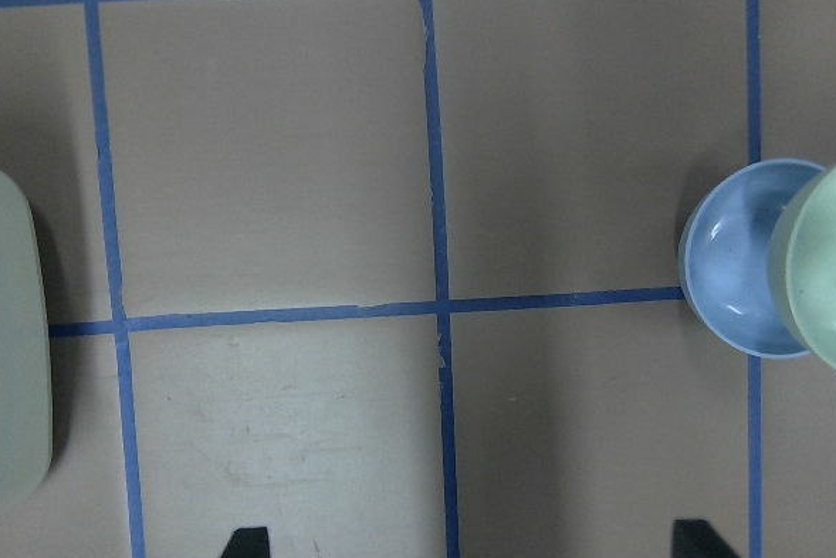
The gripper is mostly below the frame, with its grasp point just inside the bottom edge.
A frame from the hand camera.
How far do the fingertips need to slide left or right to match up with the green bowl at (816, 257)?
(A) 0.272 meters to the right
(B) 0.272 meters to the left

A

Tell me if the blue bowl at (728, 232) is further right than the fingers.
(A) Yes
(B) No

A

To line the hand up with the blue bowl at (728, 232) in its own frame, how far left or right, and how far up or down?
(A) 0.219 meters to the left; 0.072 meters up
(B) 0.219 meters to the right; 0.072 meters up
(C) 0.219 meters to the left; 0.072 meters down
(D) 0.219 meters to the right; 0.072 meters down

B

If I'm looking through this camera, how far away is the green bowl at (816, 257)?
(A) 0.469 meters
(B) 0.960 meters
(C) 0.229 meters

A

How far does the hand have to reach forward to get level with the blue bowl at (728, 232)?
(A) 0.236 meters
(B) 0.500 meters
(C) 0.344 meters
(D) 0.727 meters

C

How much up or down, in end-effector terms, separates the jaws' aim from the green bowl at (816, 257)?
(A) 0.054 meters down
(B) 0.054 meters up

B

